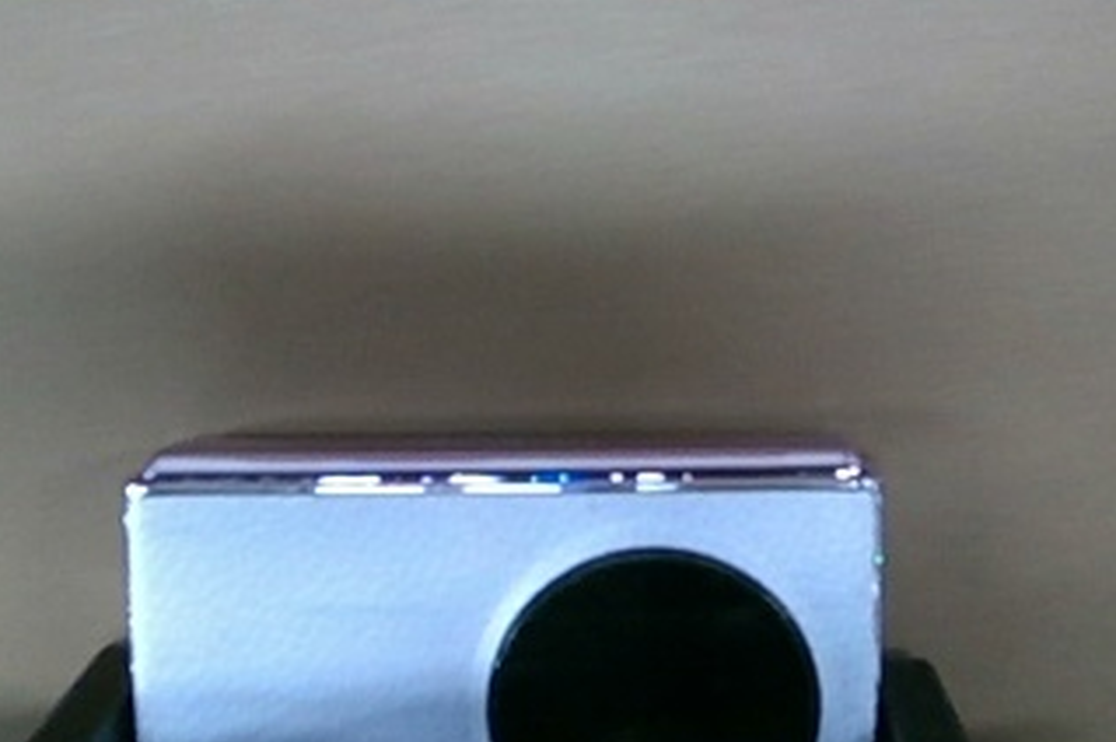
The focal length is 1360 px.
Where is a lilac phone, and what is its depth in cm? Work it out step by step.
Pixel: (505, 715)
Endpoints: (138, 724), (872, 724)
Size in pixels = 872 - 138 = 734 px
Real size ≈ 7.1 cm
Distance from the camera = focal length · real size / size in pixels = 1360 · 7.1 / 734 = 13.2 cm
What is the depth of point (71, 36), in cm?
14.2
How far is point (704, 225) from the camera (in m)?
0.14
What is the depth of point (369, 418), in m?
0.15
